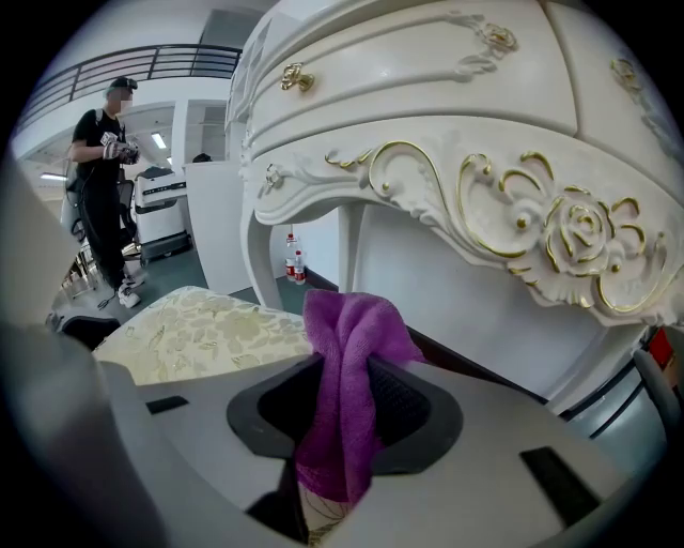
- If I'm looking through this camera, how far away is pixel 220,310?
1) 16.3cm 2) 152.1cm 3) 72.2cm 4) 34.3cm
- 1)
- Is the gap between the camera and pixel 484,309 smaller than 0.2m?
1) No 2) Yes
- 1)
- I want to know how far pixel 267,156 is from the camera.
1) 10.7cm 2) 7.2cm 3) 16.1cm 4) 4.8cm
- 3)
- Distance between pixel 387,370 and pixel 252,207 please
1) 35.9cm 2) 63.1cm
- 1)
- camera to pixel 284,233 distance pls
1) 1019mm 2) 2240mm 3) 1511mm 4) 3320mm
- 1)
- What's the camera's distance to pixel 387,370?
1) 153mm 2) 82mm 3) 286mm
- 2)
